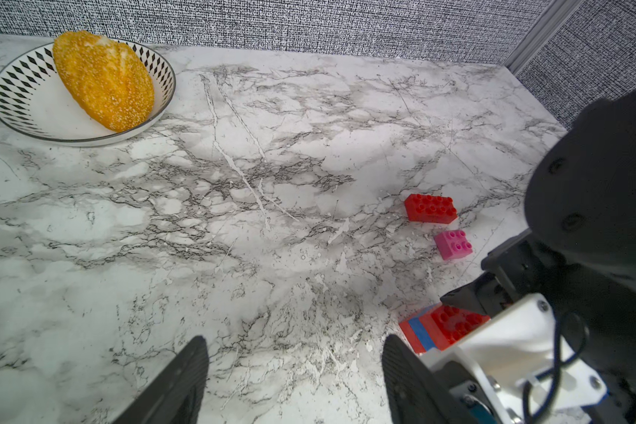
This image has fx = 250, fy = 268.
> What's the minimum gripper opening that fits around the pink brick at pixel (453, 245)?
That'd be about 3.6 centimetres.
